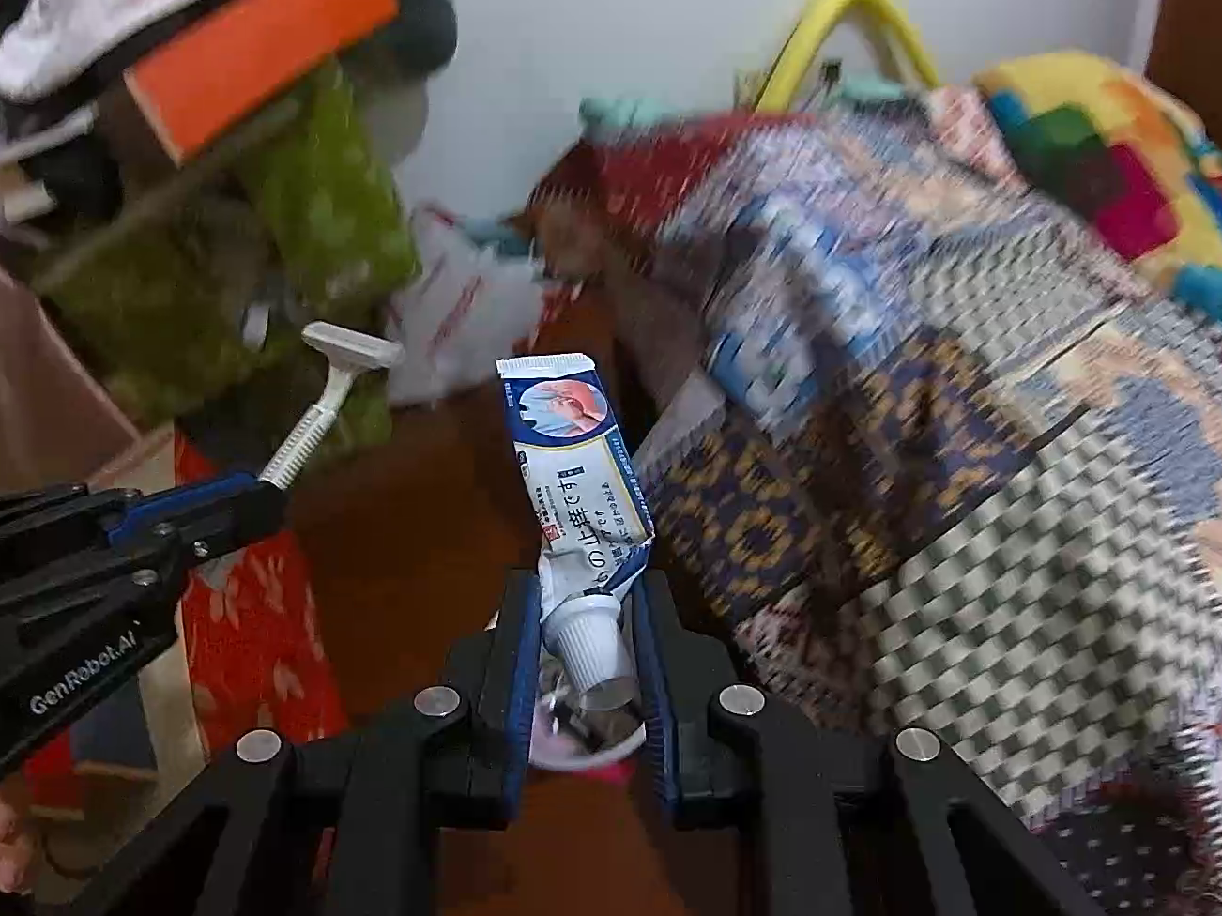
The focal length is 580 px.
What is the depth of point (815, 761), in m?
0.062
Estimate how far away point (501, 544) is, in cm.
80.4
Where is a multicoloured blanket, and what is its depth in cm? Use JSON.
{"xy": [967, 485], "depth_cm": 27.0}
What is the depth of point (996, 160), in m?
0.540
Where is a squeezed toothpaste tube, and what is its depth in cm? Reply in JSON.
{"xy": [565, 435], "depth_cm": 14.8}
